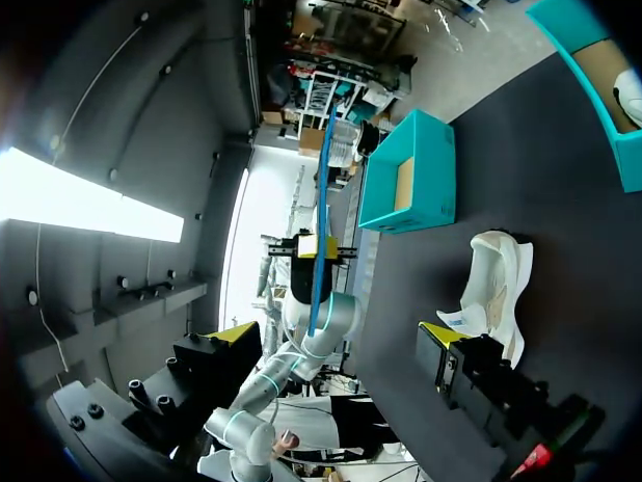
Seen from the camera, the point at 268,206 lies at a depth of 4.8 m.
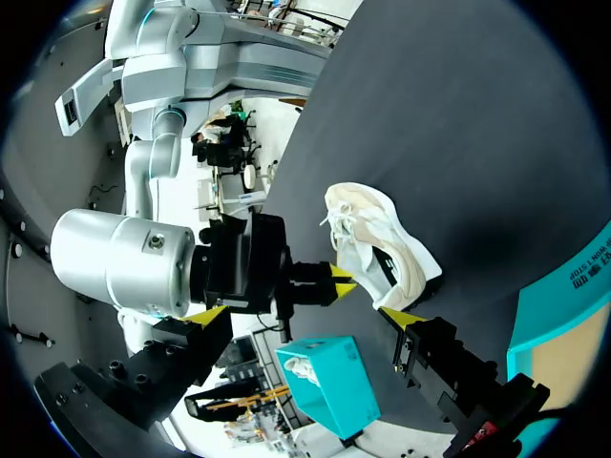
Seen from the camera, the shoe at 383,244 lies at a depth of 0.3 m.
